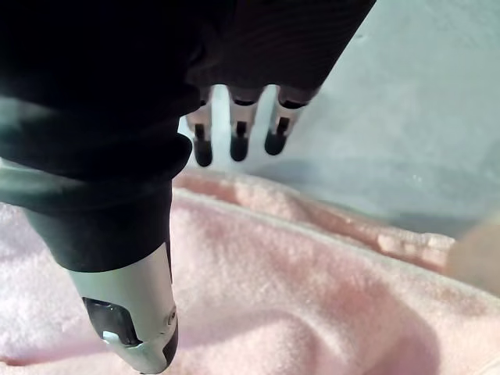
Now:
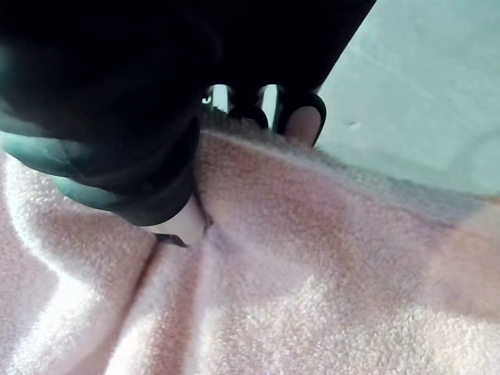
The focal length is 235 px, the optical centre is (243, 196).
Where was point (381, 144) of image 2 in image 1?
[382, 60]
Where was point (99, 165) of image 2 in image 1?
on the gripper
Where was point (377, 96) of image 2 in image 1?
[381, 17]
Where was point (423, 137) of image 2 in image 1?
[419, 53]
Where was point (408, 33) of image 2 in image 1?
out of view
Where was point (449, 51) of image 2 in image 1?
out of view
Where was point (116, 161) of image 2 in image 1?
on the gripper
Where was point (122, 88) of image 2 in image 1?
on the gripper
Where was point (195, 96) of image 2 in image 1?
on the gripper
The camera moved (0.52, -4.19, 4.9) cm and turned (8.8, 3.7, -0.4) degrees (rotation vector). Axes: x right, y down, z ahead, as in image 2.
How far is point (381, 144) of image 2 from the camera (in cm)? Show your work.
Match in image 1: (382, 60)
Lens distortion: small
Corrected for the turn = (382, 60) rotated by (-8.8, -3.7, 0.4) degrees = (354, 109)
Disparity in y = 109 - 144 = -35 px
Pixels from centre = 109 - 196 = -87 px
Depth = (focal length * move down - pixels from centre * move ahead) / disparity = (235 * (-4.19) - (-87) * 4.9) / (-35) = (-984.65 - (-426.3)) / (-35) = -558.35 / (-35) = 16.0 cm
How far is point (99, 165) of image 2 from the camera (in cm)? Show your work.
Match in image 1: it moves with the camera, so can't triangulate
Estimated depth ~ 5.8 cm
